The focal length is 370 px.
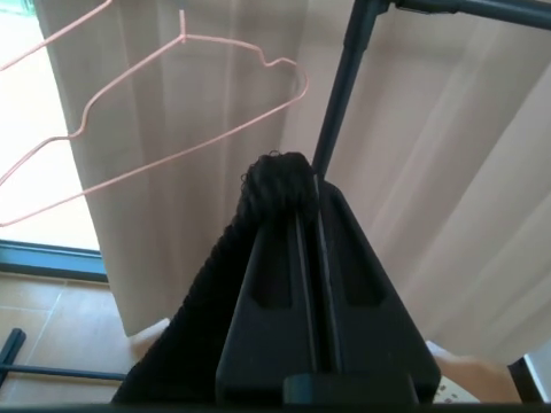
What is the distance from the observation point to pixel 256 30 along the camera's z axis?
0.54 meters

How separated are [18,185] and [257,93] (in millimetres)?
882

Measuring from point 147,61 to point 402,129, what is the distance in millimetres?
442

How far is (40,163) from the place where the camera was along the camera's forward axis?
1.02 metres

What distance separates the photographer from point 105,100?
0.63 m

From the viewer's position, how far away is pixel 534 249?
0.87 metres

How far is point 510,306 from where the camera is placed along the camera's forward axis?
1065mm

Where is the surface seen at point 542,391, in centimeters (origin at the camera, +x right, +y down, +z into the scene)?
(92.6, 64.4, 124.6)

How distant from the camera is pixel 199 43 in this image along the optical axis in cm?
55.6

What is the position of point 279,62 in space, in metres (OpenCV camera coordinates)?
(0.006, -0.228, 0.578)

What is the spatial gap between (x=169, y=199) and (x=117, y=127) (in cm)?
20.5

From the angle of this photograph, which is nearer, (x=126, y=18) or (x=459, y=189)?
(x=126, y=18)

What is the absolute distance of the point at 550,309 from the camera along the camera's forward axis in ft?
3.55

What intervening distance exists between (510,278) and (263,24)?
35.23 inches

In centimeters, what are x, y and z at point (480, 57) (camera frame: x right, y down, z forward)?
(30.6, -22.2, 54.0)

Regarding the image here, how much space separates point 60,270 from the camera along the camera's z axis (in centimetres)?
129.8

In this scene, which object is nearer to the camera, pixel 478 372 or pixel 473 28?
pixel 473 28

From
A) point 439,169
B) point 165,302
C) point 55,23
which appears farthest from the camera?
point 165,302

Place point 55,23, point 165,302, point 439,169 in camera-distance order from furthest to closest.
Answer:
point 165,302 → point 439,169 → point 55,23

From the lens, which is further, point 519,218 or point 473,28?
point 519,218

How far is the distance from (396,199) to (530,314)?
2.333 feet

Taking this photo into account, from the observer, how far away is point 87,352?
1171 mm

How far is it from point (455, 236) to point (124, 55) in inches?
30.37
